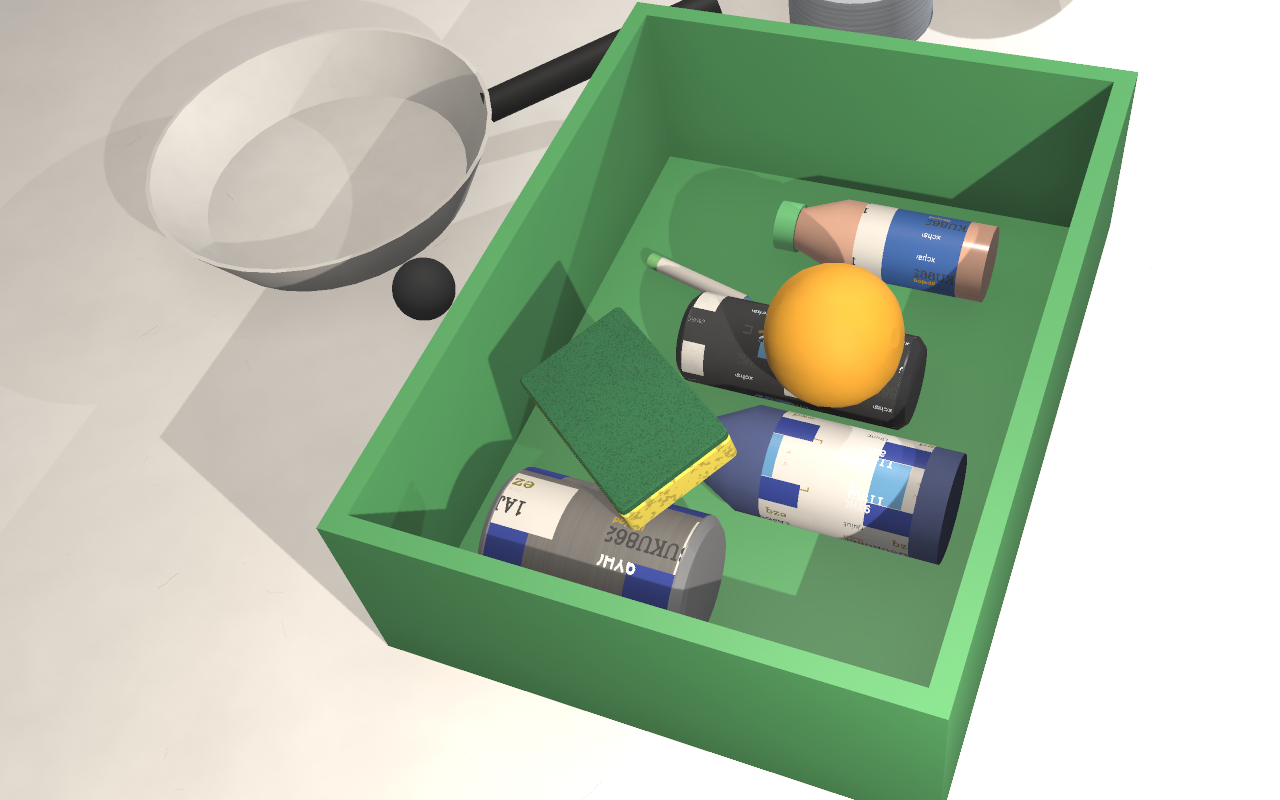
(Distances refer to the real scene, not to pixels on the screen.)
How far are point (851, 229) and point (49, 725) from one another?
527mm

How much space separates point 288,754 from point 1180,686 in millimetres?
447

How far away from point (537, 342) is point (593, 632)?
9.31 inches

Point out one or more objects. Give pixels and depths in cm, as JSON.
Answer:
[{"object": "ball", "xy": [423, 289], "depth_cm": 85.4}, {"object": "pen", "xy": [690, 277], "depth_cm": 85.8}]

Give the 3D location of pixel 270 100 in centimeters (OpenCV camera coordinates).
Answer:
(-27.1, -22.0, 101.5)

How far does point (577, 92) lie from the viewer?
999 millimetres

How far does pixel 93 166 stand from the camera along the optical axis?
3.362 feet

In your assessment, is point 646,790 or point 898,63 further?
point 898,63

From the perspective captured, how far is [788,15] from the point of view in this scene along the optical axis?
101.8cm

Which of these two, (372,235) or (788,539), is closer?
(788,539)

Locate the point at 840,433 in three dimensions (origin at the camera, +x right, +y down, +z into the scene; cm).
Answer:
(10.3, 1.7, 71.3)

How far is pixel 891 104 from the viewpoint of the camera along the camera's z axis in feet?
2.719

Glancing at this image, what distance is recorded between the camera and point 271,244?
37.05 inches

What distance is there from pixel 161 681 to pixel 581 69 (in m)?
0.473

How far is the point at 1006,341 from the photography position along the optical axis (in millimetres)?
806

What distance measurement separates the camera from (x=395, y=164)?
0.973 m

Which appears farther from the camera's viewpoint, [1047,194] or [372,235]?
[372,235]

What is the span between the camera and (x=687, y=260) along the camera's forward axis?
880 mm
